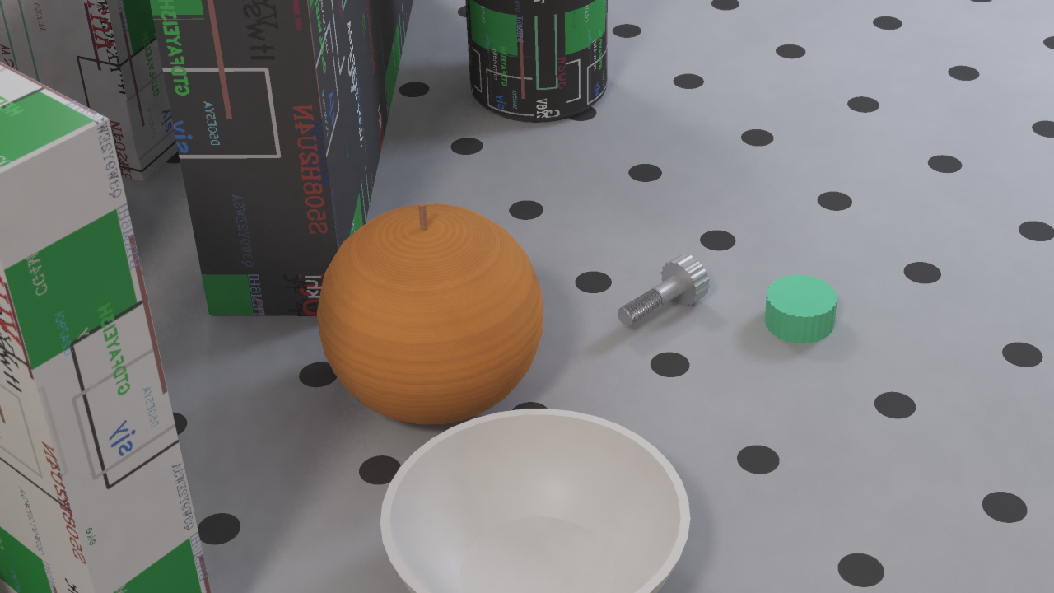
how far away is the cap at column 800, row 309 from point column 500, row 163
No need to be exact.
Between point column 500, row 163 and the cap at column 800, row 309, the distance is 0.17 m.
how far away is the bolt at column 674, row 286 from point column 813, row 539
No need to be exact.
Between point column 813, row 539 and the bolt at column 674, row 286, the distance is 0.13 m.
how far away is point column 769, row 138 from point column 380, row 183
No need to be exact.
Between point column 380, row 183 and point column 769, row 138, the distance is 0.18 m.
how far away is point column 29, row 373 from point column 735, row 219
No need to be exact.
Between point column 735, row 219 and point column 29, row 373, the distance is 0.36 m.
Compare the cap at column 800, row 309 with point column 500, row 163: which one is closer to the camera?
Of point column 500, row 163 and the cap at column 800, row 309, the one nearer the lens is the cap at column 800, row 309.
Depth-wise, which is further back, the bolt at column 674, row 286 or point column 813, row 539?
Seen from the camera, of the bolt at column 674, row 286 and point column 813, row 539 the further one is the bolt at column 674, row 286.
